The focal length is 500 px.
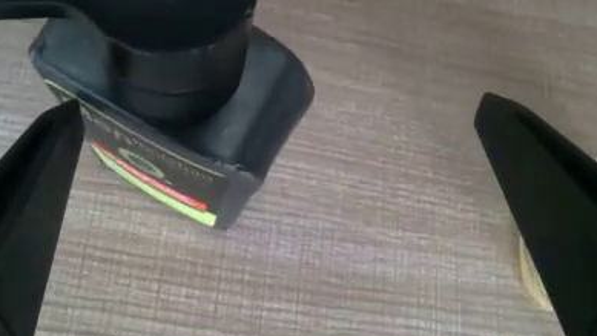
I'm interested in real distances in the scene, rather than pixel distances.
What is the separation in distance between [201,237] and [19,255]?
11.8 centimetres

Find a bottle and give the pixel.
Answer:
[163,34]

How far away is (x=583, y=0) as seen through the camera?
263 mm

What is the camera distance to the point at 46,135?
0.320ft

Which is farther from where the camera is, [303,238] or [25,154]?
[303,238]

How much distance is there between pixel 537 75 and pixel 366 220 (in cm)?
11.4

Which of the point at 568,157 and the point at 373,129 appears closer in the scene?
the point at 568,157

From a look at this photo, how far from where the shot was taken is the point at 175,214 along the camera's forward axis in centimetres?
19.6

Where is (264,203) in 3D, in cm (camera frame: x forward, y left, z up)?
(20.5, 1.5, -1.4)

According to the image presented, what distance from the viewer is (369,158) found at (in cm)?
22.1

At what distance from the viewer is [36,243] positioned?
0.283 ft

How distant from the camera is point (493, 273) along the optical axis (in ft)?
0.721

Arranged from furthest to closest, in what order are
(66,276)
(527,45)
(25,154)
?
(527,45), (66,276), (25,154)

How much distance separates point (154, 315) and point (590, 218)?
0.489 feet

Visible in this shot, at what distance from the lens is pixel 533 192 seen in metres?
0.104

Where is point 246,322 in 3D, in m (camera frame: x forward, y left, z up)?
(0.192, 0.021, -0.059)

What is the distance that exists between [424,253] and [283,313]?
0.064 m

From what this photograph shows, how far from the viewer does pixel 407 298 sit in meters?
0.209
